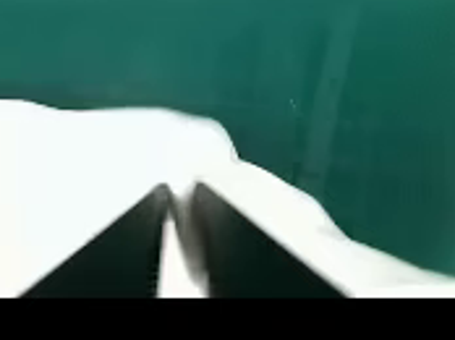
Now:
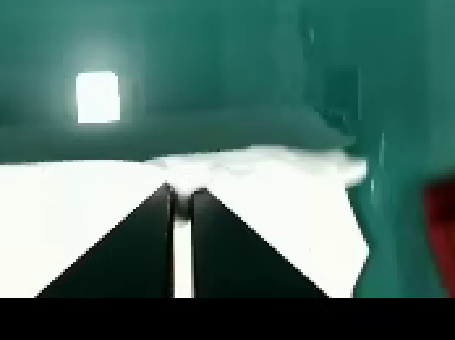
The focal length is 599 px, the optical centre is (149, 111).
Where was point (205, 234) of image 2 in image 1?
on the gripper
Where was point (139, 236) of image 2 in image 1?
on the gripper
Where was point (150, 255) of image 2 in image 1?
on the gripper
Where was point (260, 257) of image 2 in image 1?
on the gripper
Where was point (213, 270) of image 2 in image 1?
on the gripper
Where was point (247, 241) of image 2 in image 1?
on the gripper
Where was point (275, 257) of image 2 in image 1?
on the gripper
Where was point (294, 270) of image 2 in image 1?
on the gripper
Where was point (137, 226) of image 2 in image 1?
on the gripper
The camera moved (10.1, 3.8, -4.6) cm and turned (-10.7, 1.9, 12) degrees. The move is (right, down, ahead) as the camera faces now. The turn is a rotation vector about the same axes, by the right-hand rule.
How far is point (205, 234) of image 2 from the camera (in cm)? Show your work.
Match in image 1: it moves with the camera, so can't triangulate
Depth ≈ 13.1 cm
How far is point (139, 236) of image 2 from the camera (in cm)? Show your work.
Match in image 1: it moves with the camera, so can't triangulate
Depth ≈ 12.8 cm
